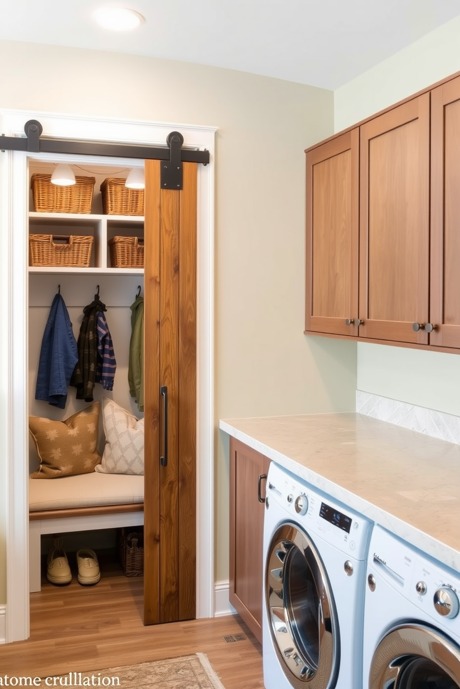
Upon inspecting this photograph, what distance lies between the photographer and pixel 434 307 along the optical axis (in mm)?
2160

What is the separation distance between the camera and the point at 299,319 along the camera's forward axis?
123 inches

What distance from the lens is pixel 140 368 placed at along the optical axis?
393cm

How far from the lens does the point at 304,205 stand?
10.2 ft

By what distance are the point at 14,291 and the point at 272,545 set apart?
1.49 m

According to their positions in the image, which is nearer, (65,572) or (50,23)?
(50,23)

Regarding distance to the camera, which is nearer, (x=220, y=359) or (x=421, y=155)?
(x=421, y=155)

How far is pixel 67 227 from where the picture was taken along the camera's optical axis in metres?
3.98

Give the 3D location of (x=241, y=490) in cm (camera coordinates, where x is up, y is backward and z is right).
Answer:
(-65, -284, 5)

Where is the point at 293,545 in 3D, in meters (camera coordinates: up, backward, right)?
(-0.69, -2.18, 0.22)

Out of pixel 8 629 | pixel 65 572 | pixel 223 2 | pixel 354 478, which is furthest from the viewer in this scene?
pixel 65 572

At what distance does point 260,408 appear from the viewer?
121 inches

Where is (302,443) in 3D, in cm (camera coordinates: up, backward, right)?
(-39, -248, 28)

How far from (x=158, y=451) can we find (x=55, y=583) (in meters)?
1.09

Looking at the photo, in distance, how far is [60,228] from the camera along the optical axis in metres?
3.97

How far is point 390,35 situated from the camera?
8.30 ft

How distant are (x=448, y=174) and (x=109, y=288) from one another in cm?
241

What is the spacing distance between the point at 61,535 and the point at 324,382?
6.05ft

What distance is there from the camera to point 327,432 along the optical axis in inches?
107

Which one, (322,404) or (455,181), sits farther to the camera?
(322,404)

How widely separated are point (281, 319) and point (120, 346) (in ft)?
4.33

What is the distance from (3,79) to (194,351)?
1.41 m

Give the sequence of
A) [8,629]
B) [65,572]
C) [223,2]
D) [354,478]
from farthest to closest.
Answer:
[65,572]
[8,629]
[223,2]
[354,478]
